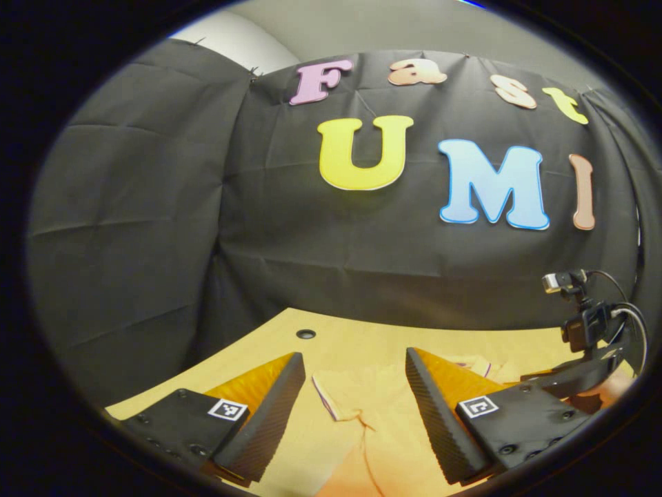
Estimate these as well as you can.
- Along the optical axis, what's the offset from the surface at (x=258, y=375) to the table seen at (x=272, y=349)?
- 15.2 in
- what depth is the surface at (x=200, y=161) at
- 33.2 in
- Along the viewing direction, how far away is the surface at (x=534, y=248)?
- 18.2 in
- depth of the surface at (x=262, y=134)
- 35.2 in
- the depth at the surface at (x=498, y=137)?
- 20.3 in
- Need depth of the surface at (x=459, y=388) from the camera.
- 2.9 in
- Compute the depth of the surface at (x=530, y=284) in camera coordinates.
- 19.0 in
